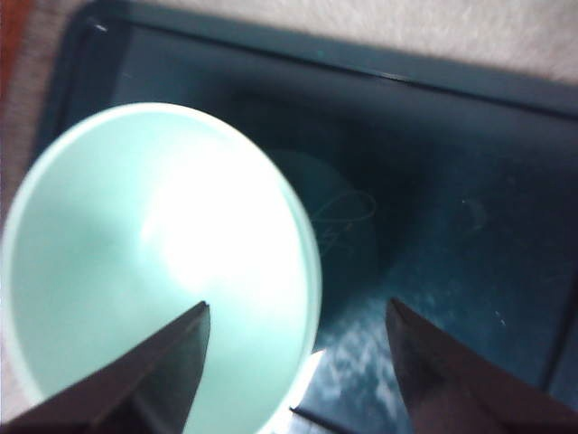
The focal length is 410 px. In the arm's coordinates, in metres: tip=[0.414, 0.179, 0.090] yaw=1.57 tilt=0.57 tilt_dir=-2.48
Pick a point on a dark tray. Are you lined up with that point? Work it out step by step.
Dark tray: pixel (432, 169)
Spot straight below the gripper: (299, 313)
Offset right in the image: about 0.036 m
Offset up in the image: about 0.050 m
Image right, in the arm's axes = (cos(yaw), sin(yaw)) = (cos(1.57), sin(1.57)) = (0.001, 1.000)
Image up, in the arm's axes = (-sin(yaw), cos(yaw)) = (-1.000, 0.001)
Move = offset right * image right + offset up * image up = 0.036 * (0.001, 1.000) + 0.050 * (-1.000, 0.001) = (-0.050, 0.036) m
Target = tip + move = (0.414, 0.179) + (-0.050, 0.036) = (0.364, 0.215) m
Length of the move = sqrt((-0.050)^2 + 0.036^2) = 0.062 m
Lined up (within 0.02 m)? 0.062 >= 0.02, so no
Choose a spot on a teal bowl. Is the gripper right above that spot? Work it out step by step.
Teal bowl: pixel (153, 212)
Spot straight below the gripper: (299, 313)
Offset right in the image: about -0.082 m
Offset up in the image: about 0.034 m
Image right, in the arm's axes = (cos(yaw), sin(yaw)) = (cos(1.57), sin(1.57)) = (0.001, 1.000)
Image up, in the arm's axes = (-sin(yaw), cos(yaw)) = (-1.000, 0.001)
Move = offset right * image right + offset up * image up = -0.082 * (0.001, 1.000) + 0.034 * (-1.000, 0.001) = (-0.034, -0.082) m
Target = tip + move = (0.414, 0.179) + (-0.034, -0.082) = (0.380, 0.097) m
Length of the move = sqrt((-0.034)^2 + (-0.082)^2) = 0.089 m
Lined up (within 0.02 m)? 0.089 >= 0.02, so no
